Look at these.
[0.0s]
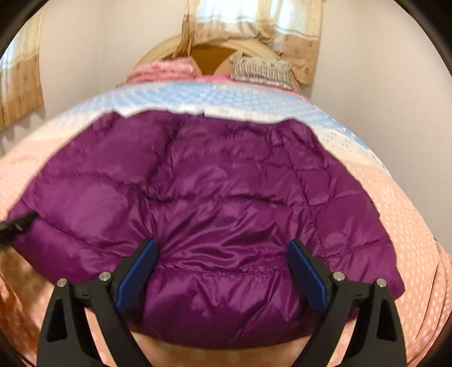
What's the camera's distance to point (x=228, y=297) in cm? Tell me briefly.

About 8.2 centimetres from the camera.

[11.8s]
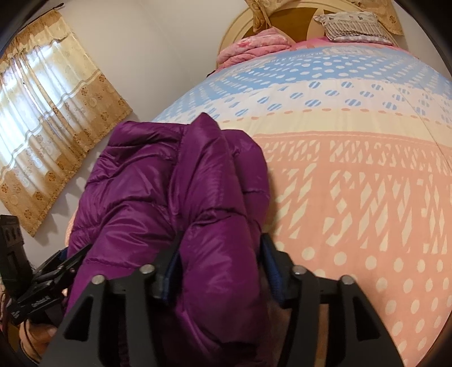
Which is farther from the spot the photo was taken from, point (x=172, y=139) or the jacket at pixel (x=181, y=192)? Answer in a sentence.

Point (x=172, y=139) sits farther back.

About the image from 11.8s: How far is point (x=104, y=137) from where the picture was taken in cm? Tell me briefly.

Somewhere near 121.7 centimetres.

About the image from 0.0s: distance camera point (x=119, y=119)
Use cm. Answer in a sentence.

Point (x=119, y=119) sits about 24.3 centimetres away.

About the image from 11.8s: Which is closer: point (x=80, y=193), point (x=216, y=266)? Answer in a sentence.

Point (x=216, y=266) is closer.

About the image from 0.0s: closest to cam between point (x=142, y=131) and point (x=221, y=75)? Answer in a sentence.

I'd say point (x=142, y=131).

